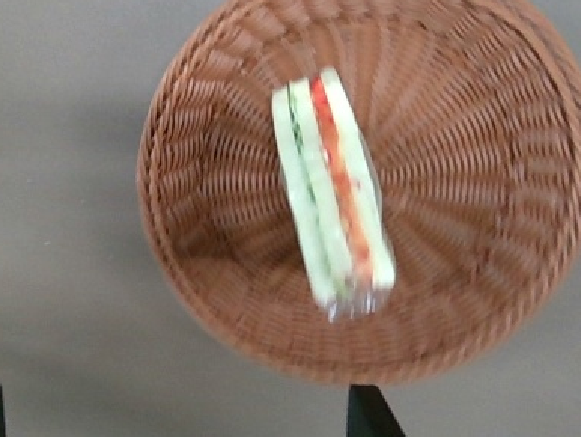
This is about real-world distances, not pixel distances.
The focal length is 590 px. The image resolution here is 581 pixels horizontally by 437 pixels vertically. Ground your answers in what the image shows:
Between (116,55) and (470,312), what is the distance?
316 mm

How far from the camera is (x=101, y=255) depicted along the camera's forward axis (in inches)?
18.09

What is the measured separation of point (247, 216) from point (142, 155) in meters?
0.10

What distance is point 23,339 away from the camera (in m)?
0.48

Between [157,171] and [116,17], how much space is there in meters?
0.12

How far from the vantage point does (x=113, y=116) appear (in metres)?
0.42

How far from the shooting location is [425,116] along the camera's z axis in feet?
1.35

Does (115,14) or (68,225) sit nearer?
(115,14)

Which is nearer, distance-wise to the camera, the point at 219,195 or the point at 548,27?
the point at 548,27

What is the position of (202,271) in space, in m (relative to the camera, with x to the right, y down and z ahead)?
(-0.066, 0.039, 0.427)

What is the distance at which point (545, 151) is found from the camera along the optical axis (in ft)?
1.31

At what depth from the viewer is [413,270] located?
1.490ft

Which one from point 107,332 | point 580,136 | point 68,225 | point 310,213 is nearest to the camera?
point 310,213

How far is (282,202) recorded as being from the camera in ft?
1.42

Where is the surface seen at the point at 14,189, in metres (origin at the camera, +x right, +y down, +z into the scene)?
(-0.219, -0.023, 0.441)

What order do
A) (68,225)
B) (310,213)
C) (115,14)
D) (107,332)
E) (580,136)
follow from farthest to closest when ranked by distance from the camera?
(107,332) > (68,225) > (115,14) > (580,136) > (310,213)

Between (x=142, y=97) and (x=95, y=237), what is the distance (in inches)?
4.71

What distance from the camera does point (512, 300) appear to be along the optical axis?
421 millimetres

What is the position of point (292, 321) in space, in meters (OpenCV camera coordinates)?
(0.001, 0.079, 0.454)

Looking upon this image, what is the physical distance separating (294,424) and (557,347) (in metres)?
0.22

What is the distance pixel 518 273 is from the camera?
0.42 m

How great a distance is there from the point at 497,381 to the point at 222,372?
22.4 cm

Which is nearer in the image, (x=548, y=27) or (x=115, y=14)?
(x=548, y=27)
